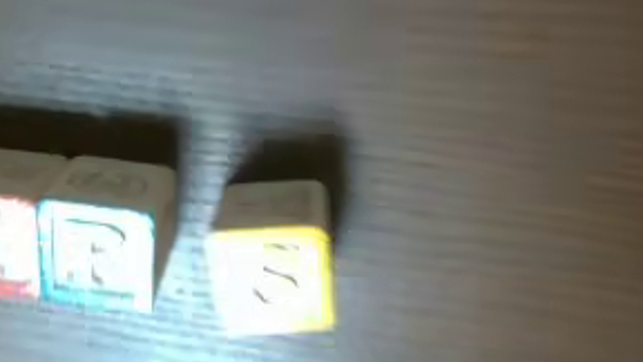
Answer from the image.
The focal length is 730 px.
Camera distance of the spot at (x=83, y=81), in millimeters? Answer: 190
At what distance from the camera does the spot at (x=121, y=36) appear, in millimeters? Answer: 186
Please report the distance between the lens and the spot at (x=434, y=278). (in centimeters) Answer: 21.5
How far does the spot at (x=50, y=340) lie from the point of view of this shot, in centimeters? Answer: 22.4
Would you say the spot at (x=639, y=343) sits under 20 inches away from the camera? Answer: Yes
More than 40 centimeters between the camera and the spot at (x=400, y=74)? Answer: No
